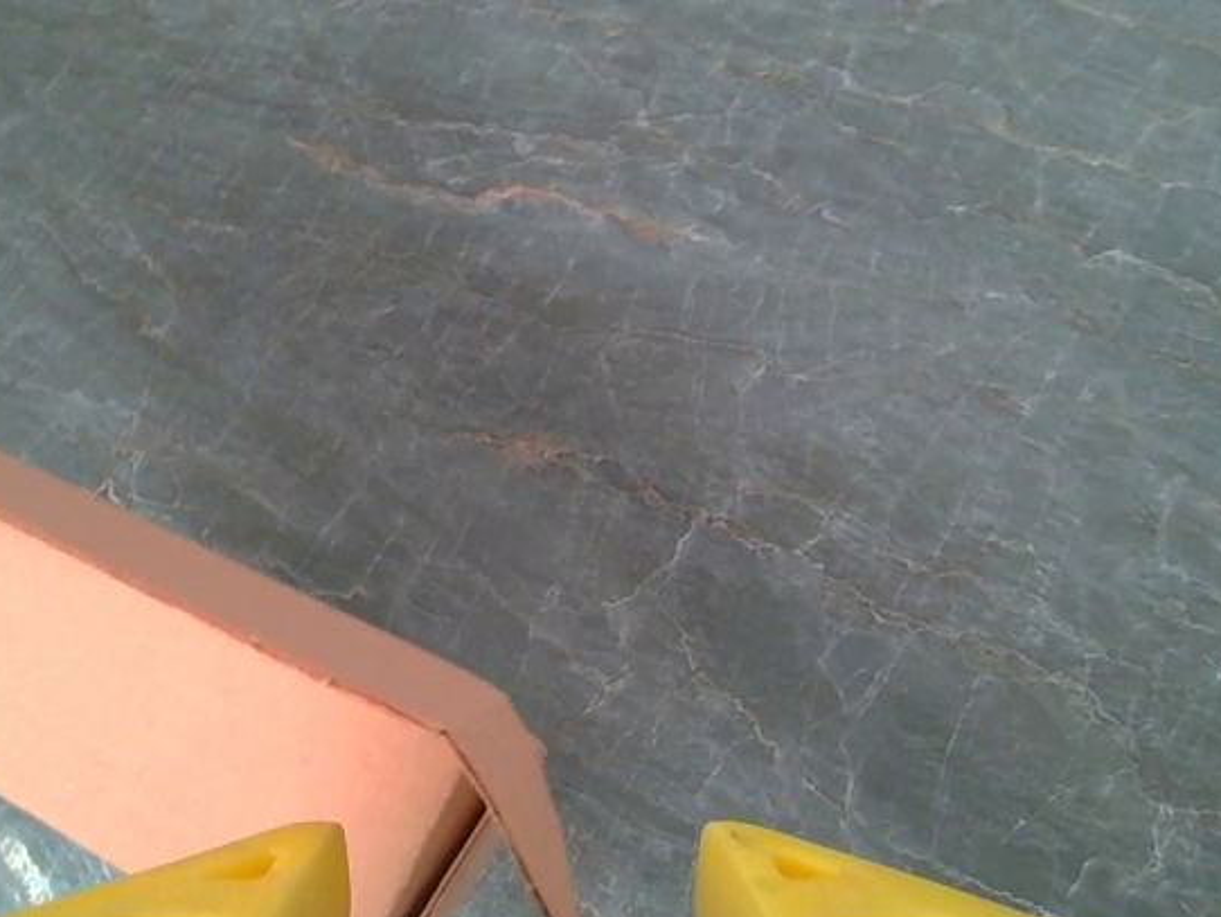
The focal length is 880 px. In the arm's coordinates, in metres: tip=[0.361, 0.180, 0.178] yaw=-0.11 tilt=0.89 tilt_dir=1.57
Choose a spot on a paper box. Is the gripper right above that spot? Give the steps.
Paper box: pixel (167, 704)
Going straight down, the gripper lands at: (602, 907)
Offset right in the picture ≈ -0.050 m
Offset up in the picture ≈ 0.022 m
Picture right, in the arm's axes = (cos(yaw), sin(yaw)) = (cos(-0.11), sin(-0.11)) = (0.994, -0.110)
Picture up, in the arm's axes = (-sin(yaw), cos(yaw)) = (0.110, 0.994)
Move = offset right · picture right + offset up · picture up = -0.050 · (0.994, -0.110) + 0.022 · (0.110, 0.994) = (-0.047, 0.027) m
Goal = tip + move = (0.361, 0.180) + (-0.047, 0.027) = (0.314, 0.207) m
Distance to move = √((-0.047)² + 0.027²) = 0.054 m
Lined up (within 0.02 m)? 0.054 ≥ 0.02, so no
